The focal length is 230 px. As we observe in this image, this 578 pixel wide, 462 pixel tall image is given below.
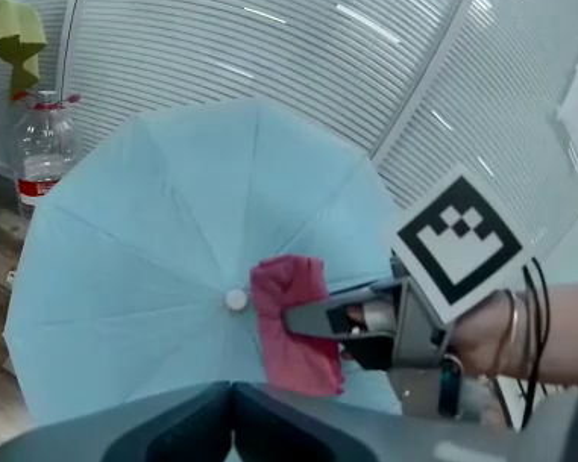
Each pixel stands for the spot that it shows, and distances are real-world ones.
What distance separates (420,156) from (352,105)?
11.62 inches

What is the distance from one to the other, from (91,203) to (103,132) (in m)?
0.673

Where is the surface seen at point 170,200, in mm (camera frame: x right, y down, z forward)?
(-147, -43, 266)

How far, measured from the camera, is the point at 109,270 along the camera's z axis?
21.7 cm

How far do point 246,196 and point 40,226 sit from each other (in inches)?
13.24

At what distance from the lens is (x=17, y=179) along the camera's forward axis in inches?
17.29

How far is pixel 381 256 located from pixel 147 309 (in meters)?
0.342

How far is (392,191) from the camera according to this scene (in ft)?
2.776

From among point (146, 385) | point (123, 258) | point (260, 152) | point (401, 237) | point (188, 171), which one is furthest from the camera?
point (260, 152)

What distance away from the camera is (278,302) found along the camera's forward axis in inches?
8.60

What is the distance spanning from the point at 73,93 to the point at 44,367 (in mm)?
964

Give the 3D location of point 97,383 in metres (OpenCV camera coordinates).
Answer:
(-0.219, 0.182, 0.170)

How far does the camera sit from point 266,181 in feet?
1.074

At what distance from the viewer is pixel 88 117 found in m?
0.627

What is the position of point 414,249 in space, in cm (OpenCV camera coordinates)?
(7.7, 0.9, 14.0)

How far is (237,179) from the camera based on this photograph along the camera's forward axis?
1.024 feet

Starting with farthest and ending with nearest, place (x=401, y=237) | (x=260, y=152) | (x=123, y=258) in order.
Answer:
1. (x=260, y=152)
2. (x=123, y=258)
3. (x=401, y=237)

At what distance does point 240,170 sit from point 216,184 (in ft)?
0.145

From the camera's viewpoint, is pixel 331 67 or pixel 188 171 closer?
pixel 188 171

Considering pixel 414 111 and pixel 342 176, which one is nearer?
pixel 342 176

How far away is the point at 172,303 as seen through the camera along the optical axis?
0.704ft

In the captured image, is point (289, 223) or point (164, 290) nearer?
point (164, 290)

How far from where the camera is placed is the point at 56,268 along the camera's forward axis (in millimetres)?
209
